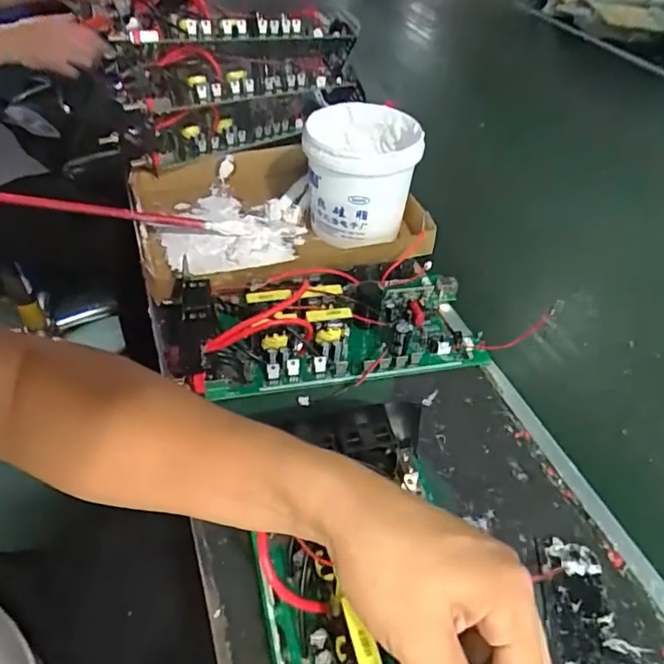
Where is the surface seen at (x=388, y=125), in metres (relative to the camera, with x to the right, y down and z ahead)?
(0.062, -0.226, 0.579)

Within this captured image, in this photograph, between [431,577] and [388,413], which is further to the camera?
[388,413]

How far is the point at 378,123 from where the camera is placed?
588mm

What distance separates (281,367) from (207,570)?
0.170 metres

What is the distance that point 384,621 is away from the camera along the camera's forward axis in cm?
21.8

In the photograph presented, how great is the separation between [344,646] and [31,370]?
23.9 centimetres

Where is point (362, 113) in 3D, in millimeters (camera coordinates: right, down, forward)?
(33, -240, 581)

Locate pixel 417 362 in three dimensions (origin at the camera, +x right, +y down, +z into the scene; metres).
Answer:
(0.077, 0.028, 0.476)

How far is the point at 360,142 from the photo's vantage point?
604 millimetres

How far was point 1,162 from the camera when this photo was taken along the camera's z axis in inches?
37.49

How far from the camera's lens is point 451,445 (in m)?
0.427

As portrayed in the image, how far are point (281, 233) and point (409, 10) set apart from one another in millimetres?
1029

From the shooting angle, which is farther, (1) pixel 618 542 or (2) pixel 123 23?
(2) pixel 123 23

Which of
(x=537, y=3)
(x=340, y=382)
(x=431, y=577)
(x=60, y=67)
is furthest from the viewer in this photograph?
(x=537, y=3)

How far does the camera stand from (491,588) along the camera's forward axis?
8.57 inches

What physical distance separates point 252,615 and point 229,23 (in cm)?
60.4

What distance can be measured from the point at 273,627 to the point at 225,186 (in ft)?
1.719

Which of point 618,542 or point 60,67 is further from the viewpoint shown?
point 60,67

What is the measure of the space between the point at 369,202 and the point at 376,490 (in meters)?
0.373

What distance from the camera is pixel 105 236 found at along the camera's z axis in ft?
3.319

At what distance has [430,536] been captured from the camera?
22.4 cm

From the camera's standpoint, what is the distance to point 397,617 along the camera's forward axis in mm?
216

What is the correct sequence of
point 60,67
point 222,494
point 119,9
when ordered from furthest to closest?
point 60,67, point 119,9, point 222,494
